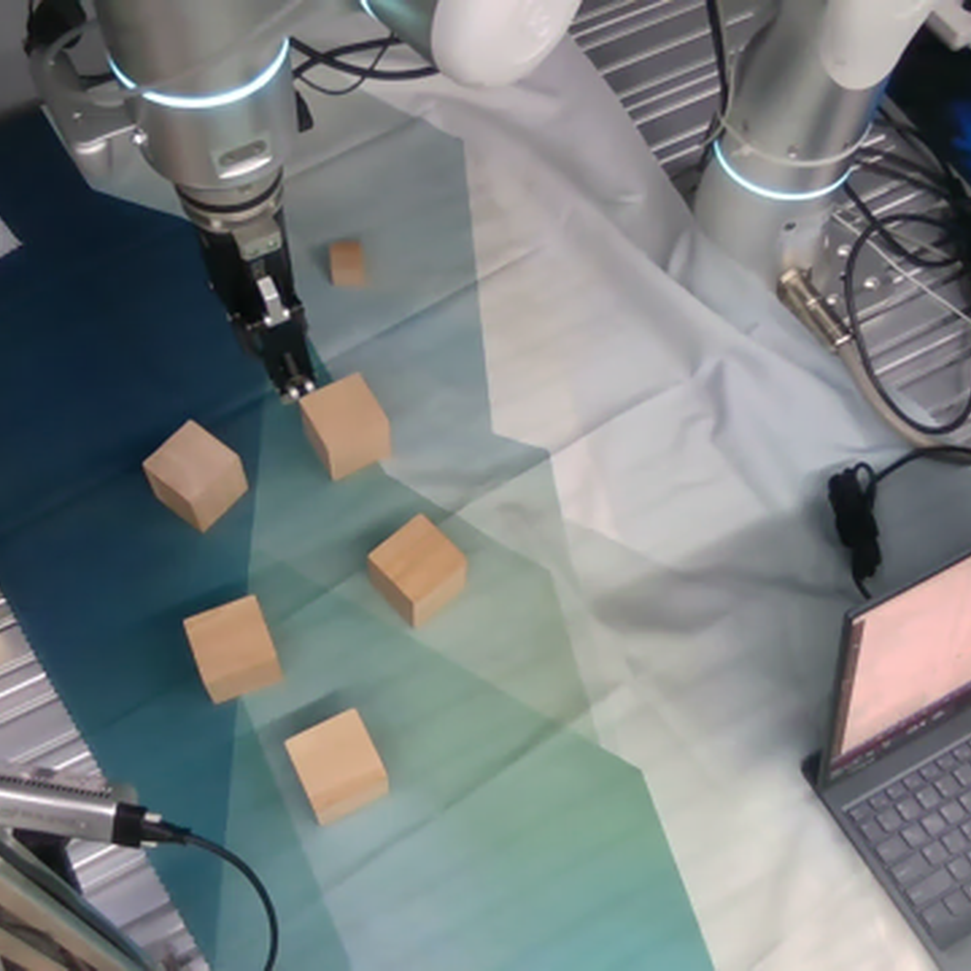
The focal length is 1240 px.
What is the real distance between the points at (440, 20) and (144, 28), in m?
0.153
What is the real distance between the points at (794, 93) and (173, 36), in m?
0.541
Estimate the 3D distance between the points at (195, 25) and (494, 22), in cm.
15.3
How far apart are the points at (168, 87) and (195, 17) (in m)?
0.052
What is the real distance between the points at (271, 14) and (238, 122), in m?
0.064
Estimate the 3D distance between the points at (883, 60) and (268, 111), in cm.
51.4
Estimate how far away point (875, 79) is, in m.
0.980
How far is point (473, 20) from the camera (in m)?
0.612
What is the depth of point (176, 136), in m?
0.704
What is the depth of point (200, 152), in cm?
71.4
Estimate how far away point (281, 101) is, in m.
0.722
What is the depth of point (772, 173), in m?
1.058
